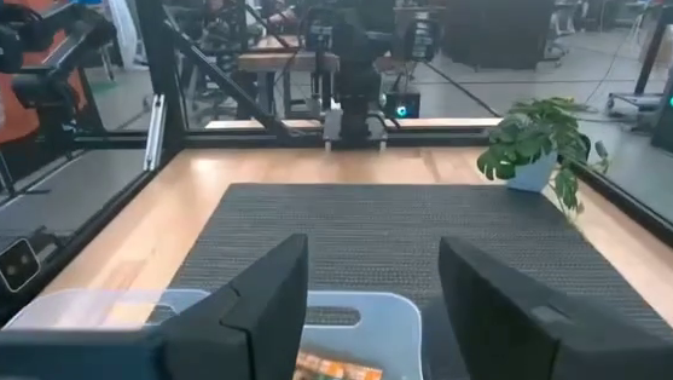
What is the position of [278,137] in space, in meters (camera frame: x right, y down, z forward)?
(-0.116, -0.105, 0.790)

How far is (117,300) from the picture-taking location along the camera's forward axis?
0.970 ft

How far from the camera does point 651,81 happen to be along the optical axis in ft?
12.65

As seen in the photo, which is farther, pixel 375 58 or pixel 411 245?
pixel 375 58

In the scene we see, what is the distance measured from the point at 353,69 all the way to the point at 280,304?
0.68 meters

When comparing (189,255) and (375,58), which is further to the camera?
(375,58)

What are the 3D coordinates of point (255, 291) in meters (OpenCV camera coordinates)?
(-0.015, 0.019, 0.073)

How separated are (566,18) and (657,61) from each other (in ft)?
3.37

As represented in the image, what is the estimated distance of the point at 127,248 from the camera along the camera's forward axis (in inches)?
18.73

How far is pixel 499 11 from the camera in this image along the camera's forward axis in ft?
14.07

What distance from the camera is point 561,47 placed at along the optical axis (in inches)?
176.49

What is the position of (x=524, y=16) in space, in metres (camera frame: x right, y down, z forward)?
(2.032, -1.870, 4.261)

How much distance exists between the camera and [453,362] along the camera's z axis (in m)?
0.33

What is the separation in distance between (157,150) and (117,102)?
309.9 cm

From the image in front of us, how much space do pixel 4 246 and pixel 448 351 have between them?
435mm

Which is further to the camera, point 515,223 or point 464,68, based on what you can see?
point 464,68

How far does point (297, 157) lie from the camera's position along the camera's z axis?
74.3 centimetres

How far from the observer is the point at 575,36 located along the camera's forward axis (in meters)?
4.42

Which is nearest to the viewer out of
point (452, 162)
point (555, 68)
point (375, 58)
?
point (375, 58)

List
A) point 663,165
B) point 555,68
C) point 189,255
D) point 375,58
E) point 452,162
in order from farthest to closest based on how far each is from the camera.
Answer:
1. point 555,68
2. point 663,165
3. point 452,162
4. point 375,58
5. point 189,255

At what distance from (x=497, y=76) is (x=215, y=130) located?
13.898ft

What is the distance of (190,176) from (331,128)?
0.907 feet

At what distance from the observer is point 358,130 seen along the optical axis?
766 mm
